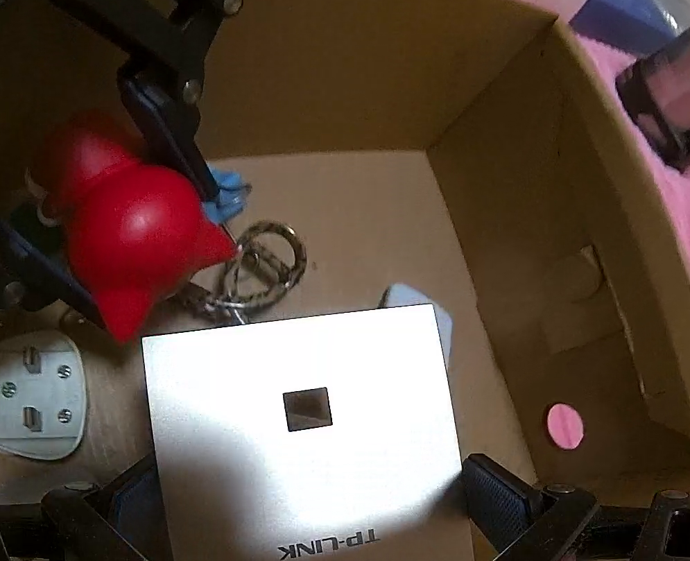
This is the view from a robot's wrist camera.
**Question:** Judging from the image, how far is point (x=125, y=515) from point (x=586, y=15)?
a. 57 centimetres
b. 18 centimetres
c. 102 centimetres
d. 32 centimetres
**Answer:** a

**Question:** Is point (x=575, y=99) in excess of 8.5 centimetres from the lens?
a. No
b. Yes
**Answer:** b

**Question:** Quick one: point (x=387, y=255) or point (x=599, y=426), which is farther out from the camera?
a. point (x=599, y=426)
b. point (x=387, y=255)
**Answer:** b

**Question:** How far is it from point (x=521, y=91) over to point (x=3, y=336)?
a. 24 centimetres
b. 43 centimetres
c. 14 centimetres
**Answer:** a

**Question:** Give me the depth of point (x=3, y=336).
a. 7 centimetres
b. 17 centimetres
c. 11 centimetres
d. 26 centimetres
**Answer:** b

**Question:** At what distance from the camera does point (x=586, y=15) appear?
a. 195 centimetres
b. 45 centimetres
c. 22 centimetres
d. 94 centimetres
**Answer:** b

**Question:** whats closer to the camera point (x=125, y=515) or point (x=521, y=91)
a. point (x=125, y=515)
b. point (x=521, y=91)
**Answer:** a

